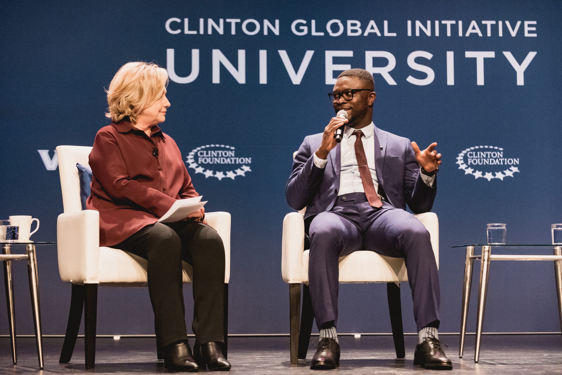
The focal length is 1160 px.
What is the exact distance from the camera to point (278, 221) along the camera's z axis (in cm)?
751

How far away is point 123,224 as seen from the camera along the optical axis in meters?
4.43

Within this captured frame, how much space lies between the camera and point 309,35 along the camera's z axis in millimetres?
7703

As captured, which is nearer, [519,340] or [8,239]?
[8,239]

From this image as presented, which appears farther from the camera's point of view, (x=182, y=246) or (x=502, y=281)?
(x=502, y=281)

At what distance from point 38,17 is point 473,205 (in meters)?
3.08

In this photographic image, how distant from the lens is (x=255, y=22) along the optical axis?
25.3 feet

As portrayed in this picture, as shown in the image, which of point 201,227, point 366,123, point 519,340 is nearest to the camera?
point 201,227

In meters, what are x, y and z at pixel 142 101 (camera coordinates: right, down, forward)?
(-0.58, -0.36, 4.85)

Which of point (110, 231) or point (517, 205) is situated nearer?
point (110, 231)

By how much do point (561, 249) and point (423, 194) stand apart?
28.7 inches

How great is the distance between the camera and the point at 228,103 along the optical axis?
7.57 metres

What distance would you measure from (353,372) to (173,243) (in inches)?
31.1

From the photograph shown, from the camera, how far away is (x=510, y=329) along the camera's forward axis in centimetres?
741

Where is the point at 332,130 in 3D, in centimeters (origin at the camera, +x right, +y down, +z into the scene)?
(21, -23, 471)

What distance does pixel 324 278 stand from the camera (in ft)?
14.3

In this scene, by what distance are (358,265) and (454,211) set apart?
3.02 m

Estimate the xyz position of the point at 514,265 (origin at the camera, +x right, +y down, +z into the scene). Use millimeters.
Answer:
(1513, 505, 7523)

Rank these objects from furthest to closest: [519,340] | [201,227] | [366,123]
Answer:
[519,340] → [366,123] → [201,227]

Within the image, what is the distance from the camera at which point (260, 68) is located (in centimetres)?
764

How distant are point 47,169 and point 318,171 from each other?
2926 millimetres

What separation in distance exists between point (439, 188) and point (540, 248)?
8.00 feet

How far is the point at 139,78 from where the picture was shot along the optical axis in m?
4.89
